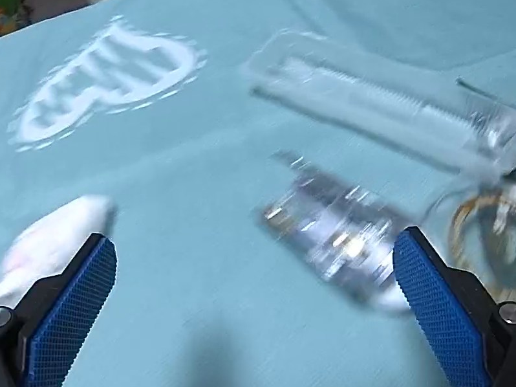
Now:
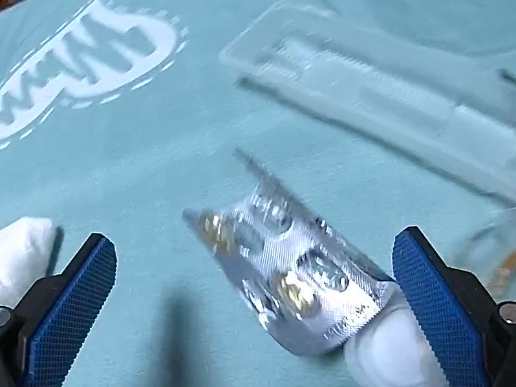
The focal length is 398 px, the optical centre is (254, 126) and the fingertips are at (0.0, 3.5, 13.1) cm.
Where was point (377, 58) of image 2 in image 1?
[361, 73]
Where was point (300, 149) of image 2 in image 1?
[305, 140]
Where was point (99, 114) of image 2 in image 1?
[134, 118]
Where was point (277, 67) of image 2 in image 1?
[282, 80]
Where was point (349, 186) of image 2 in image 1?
[344, 165]
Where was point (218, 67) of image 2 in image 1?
[235, 80]
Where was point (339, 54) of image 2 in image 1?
[331, 69]
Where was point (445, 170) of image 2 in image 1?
[417, 151]
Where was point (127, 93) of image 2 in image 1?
[157, 101]
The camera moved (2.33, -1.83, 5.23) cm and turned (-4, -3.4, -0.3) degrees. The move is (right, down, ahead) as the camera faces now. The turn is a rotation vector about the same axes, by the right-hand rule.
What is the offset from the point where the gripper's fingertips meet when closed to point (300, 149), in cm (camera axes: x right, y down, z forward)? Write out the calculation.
Same point in image 1: (305, 140)
Lens distortion: small
With the camera's turn undone = (305, 140) rotated by (4, 3.4, 0.3) degrees = (329, 113)
Disparity in y = 113 - 149 = -36 px
Pixels from centre = 113 - 126 = -13 px
Depth = (focal length * move down - pixels from centre * move ahead) / disparity = (398 * (-1.83) - (-13) * 5.23) / (-36) = (-728.34 - (-67.99)) / (-36) = -660.35 / (-36) = 18.3 cm
Right of the camera = (x - centre x) * depth / focal length = (300 - 254) * 18.3 / 398 = 2.1 cm
Down from the camera = (y - centre y) * depth / focal length = (149 - 126) * 18.3 / 398 = 1.1 cm
From the fingertips = (right, down, depth) - fingertips = (2.1, 1.1, 18.3) - (0.0, 3.5, 13.1) = (2.1, -2.4, 5.2) cm
Would closing now pinch that exact spot? no
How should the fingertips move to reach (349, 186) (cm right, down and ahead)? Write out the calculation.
Same point in image 1: (344, 165)
Lens distortion: small
With the camera's turn undone = (344, 165) rotated by (4, 3.4, 0.3) degrees = (369, 138)
Disparity in y = 138 - 186 = -48 px
Pixels from centre = 138 - 126 = 12 px
Depth = (focal length * move down - pixels from centre * move ahead) / disparity = (398 * (-1.83) - 12 * 5.23) / (-48) = (-728.34 - 62.76) / (-48) = -791.1 / (-48) = 16.5 cm
Right of the camera = (x - centre x) * depth / focal length = (349 - 254) * 16.5 / 398 = 3.9 cm
Down from the camera = (y - centre y) * depth / focal length = (186 - 126) * 16.5 / 398 = 2.5 cm
From the fingertips = (right, down, depth) - fingertips = (3.9, 2.5, 16.5) - (0.0, 3.5, 13.1) = (3.9, -1.0, 3.4) cm
Would closing now pinch that exact spot? no
